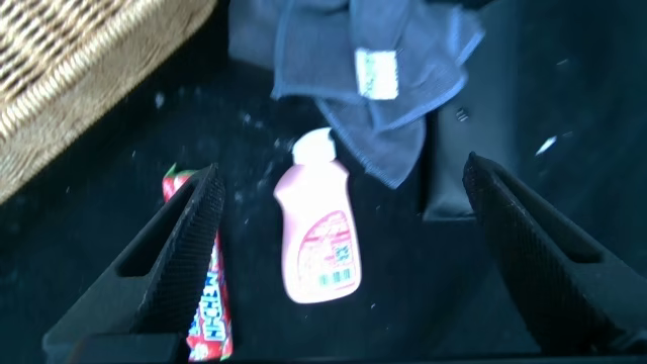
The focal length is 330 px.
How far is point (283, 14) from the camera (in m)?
0.195
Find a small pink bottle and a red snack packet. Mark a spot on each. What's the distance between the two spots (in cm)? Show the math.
Small pink bottle: at (321, 268), depth ≈ 21.8 cm
Red snack packet: at (209, 343), depth ≈ 21.6 cm
Difference across the image ≈ 9.0 cm
Depth difference = 21.8 - 21.6 = 0.2 cm
Total distance = √(difference across the image² + depth difference²) = √(9.0² + 0.2²) = 9.0 cm
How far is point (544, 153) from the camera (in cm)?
29.4
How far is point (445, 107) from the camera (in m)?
0.235
